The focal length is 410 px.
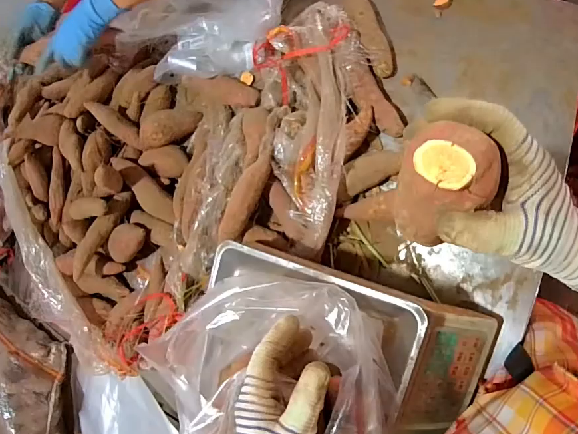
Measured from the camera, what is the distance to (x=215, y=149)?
584 millimetres

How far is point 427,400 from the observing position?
387 mm

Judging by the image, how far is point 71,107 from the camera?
0.663 metres

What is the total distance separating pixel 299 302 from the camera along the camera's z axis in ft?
1.104

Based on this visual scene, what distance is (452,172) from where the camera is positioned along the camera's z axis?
0.192m

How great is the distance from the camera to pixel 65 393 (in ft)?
2.549

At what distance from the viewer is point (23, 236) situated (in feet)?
2.290

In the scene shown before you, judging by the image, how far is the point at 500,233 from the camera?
0.202 m
